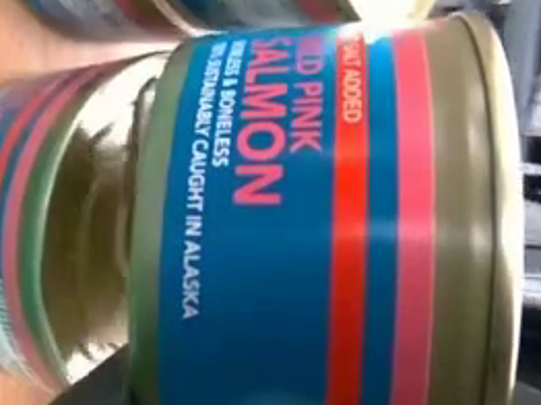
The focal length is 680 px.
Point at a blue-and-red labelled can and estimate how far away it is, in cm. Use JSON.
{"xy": [329, 257], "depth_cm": 7.5}
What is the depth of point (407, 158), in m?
0.076
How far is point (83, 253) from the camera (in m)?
0.129
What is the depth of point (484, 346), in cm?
7.4
